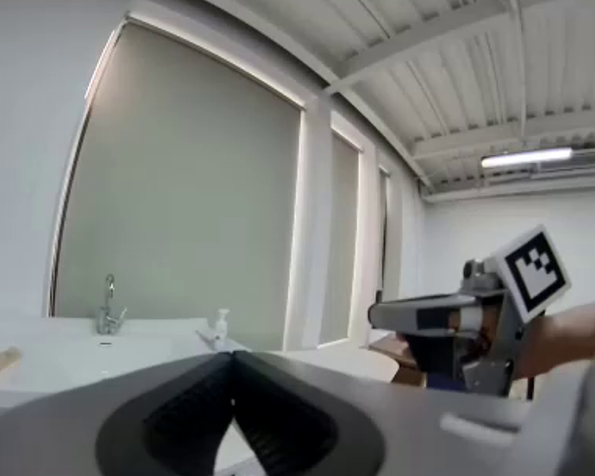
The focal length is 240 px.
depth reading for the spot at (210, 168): 1.30 m
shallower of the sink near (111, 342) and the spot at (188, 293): the sink near (111, 342)
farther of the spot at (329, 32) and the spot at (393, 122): the spot at (393, 122)
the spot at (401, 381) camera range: 1.66 m
